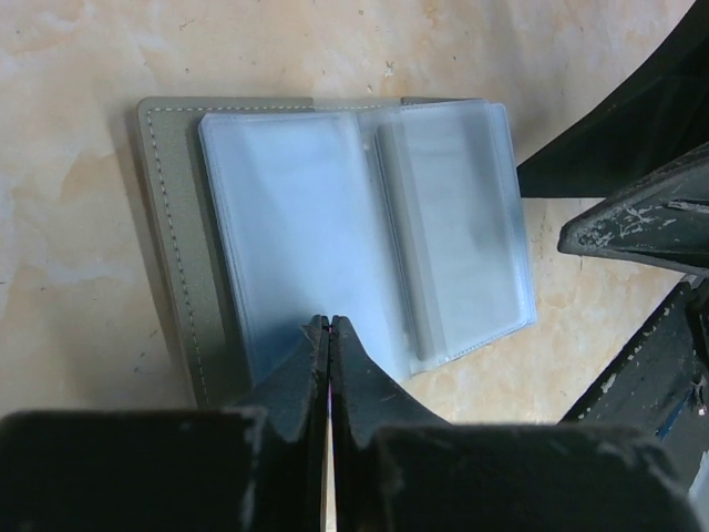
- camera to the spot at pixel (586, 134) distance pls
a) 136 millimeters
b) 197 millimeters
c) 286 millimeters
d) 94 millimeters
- b) 197 millimeters
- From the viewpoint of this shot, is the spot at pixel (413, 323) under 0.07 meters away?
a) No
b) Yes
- a) No
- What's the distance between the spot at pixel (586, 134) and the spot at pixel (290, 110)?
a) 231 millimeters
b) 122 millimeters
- b) 122 millimeters
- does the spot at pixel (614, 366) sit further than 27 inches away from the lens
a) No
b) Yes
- a) No
